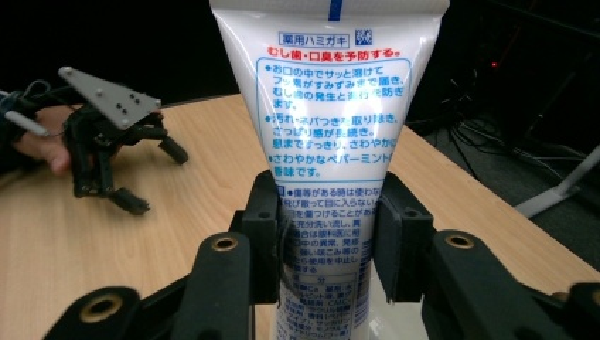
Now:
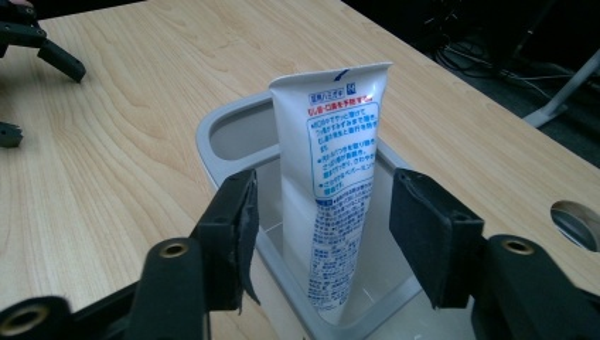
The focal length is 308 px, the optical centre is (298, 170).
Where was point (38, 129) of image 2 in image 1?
[155, 202]
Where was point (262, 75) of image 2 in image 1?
hidden
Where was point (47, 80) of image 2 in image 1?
[158, 162]
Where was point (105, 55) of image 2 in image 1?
[197, 143]
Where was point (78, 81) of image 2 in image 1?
[180, 164]
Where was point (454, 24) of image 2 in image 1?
[468, 104]
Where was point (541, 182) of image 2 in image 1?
[540, 273]
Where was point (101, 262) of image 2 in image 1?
hidden
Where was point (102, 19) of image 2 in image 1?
[193, 112]
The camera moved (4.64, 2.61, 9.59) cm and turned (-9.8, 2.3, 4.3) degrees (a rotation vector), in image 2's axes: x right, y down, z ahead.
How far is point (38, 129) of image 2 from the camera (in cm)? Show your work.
Match in image 1: (155, 202)
Lens distortion: small
With the camera's turn undone = (155, 202) rotated by (9.8, -2.3, -4.3) degrees = (141, 161)
Parallax in x = 141 - 38 = 103 px
Pixels from centre = 141 - 298 = -157 px
Depth = (focal length × move right - pixels from centre × move ahead) / parallax = (308 × 4.64 - (-157) × 9.59) / 103 = (1429.12 - (-1505.63)) / 103 = 2934.75 / 103 = 28.5 cm
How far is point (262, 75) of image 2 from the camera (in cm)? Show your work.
Match in image 1: hidden, so can't triangulate
Depth by eye ≈ 35.9 cm
